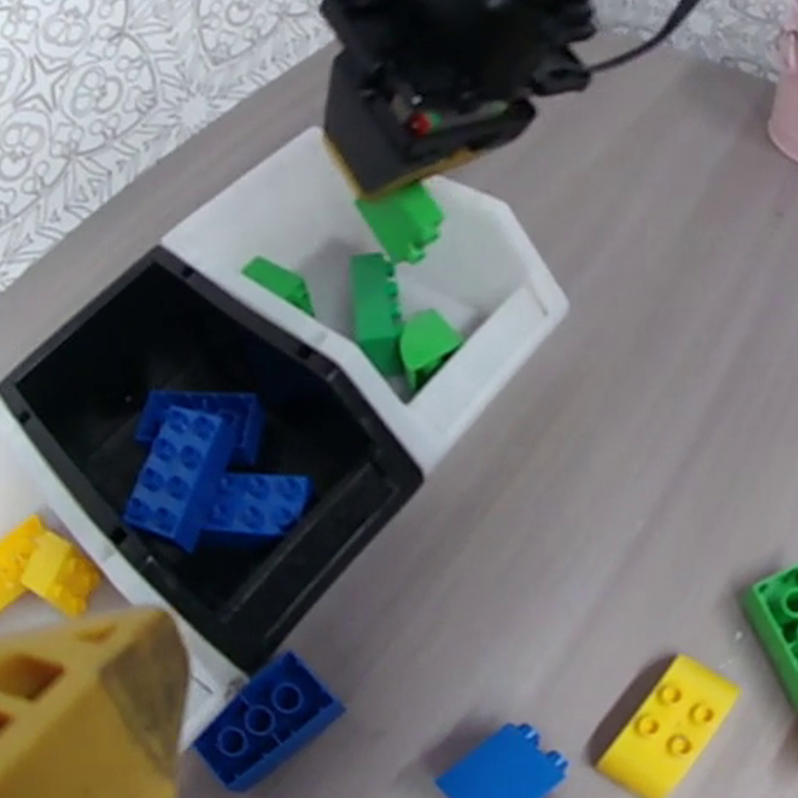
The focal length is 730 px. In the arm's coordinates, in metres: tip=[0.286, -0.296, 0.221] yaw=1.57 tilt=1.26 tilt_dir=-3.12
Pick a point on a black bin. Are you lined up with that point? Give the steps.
Black bin: at (92, 346)
Where the gripper would land if it went straight down: (507, 795)
Gap right in the image ≈ -0.208 m
Gap up in the image ≈ 0.193 m
Image right, in the arm's axes = (cos(yaw), sin(yaw)) = (cos(1.57), sin(1.57)) = (0.001, 1.000)
Image up, in the arm's axes = (-sin(yaw), cos(yaw)) = (-1.000, 0.001)
Move = gap right * image right + gap up * image up = -0.208 * (0.001, 1.000) + 0.193 * (-1.000, 0.001) = (-0.193, -0.208) m
New position = tip + move = (0.286, -0.296) + (-0.193, -0.208) = (0.093, -0.504) m
Length of the move = sqrt((-0.193)^2 + (-0.208)^2) = 0.284 m
Lined up (within 0.02 m)? 0.284 >= 0.02, so no
